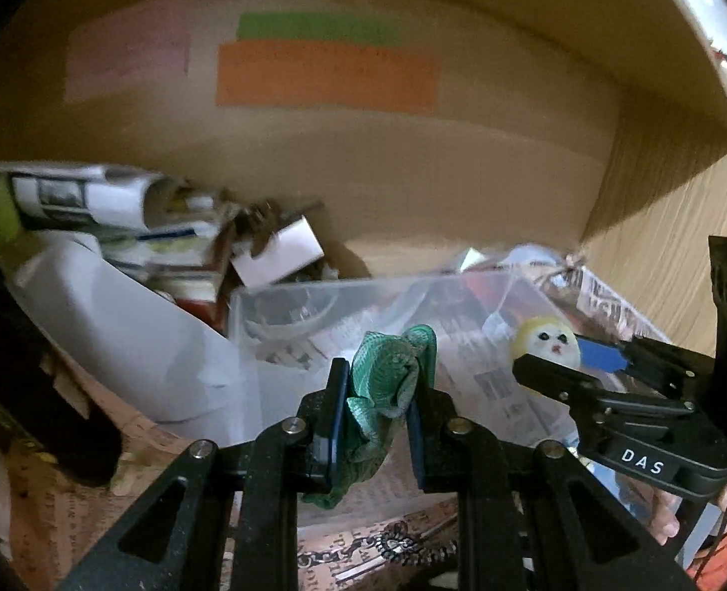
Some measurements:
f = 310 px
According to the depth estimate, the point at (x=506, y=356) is 28.2 cm from the camera.
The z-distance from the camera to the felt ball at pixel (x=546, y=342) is 15.5 cm.
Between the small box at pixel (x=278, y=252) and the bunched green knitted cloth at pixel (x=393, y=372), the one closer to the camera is the bunched green knitted cloth.
